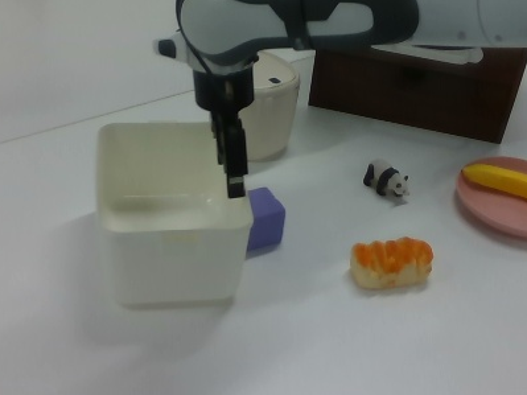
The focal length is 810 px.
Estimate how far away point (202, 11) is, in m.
0.784
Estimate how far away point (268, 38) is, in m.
0.767
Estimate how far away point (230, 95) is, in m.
0.963
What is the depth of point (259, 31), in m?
0.768
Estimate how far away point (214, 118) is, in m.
1.023
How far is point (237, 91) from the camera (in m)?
0.963
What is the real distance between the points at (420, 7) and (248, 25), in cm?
16.6
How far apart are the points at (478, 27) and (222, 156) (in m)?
0.398
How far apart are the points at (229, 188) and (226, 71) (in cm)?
15.1
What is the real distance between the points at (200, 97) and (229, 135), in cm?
6.3
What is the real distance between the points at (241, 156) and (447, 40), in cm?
33.0
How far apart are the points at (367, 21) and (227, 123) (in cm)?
31.2
